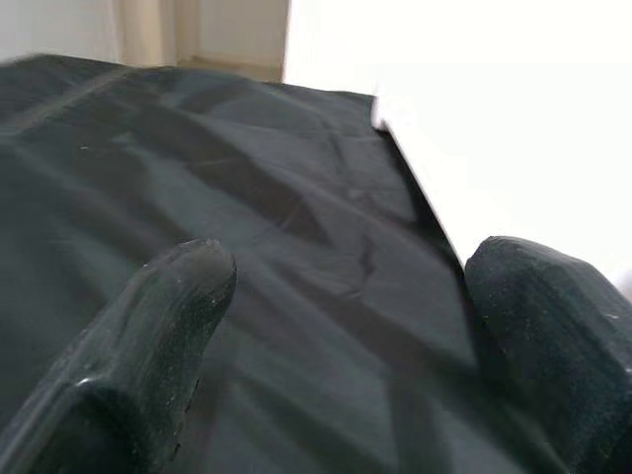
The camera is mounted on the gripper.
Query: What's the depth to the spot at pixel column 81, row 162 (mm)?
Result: About 273 mm.
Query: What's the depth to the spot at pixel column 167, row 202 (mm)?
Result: About 248 mm.
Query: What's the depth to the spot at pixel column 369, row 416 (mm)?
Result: About 158 mm.
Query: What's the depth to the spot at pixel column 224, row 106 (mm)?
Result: About 408 mm.
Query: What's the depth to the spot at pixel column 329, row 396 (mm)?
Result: About 164 mm.
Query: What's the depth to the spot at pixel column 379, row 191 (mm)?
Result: About 308 mm.
